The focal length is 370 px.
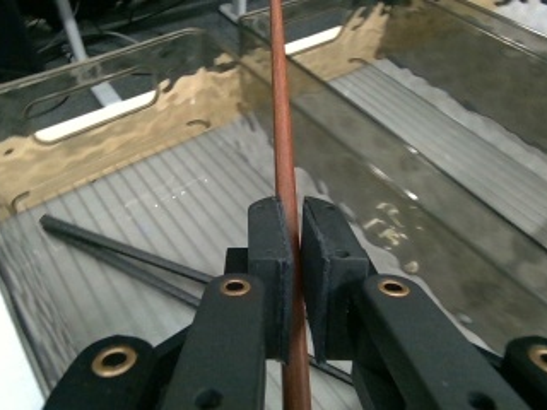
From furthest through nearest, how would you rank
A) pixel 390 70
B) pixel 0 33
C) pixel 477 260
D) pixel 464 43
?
1. pixel 0 33
2. pixel 390 70
3. pixel 464 43
4. pixel 477 260

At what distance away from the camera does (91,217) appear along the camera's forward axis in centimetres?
23.3

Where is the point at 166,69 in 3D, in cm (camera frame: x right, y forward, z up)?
(-7.2, 24.6, 9.1)

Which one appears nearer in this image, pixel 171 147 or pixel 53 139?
pixel 53 139

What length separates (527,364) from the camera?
0.057 m

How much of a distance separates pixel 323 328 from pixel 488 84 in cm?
30.0

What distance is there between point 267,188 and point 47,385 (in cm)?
18.2

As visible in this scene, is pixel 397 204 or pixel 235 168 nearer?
pixel 397 204

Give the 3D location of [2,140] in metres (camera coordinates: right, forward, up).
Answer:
(-0.158, 0.208, 0.037)

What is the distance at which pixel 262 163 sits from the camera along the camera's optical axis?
25.8 cm

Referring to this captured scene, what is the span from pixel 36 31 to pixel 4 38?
43.0 centimetres

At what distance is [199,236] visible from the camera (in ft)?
0.758

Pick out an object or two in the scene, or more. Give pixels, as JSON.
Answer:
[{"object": "brown chopstick", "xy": [284, 128]}]

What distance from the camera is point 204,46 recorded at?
0.800ft

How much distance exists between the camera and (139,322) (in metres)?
0.196

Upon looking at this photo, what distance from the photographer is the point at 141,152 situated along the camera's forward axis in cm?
26.9

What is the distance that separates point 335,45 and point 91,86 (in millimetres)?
216

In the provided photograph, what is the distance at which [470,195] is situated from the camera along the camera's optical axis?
0.555 feet
